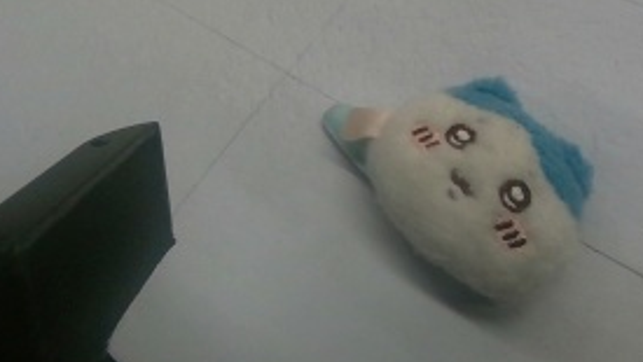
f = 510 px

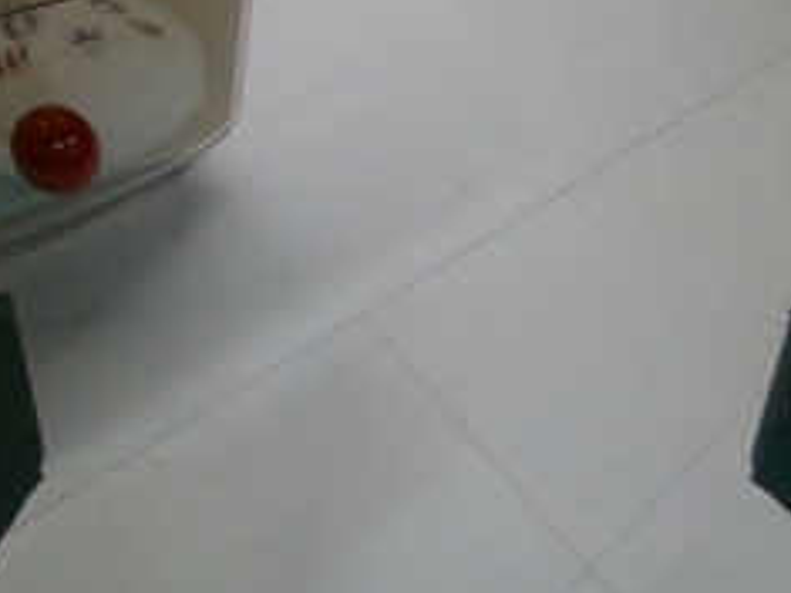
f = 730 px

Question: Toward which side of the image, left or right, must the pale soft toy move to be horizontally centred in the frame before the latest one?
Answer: left

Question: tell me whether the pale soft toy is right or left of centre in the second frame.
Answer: left

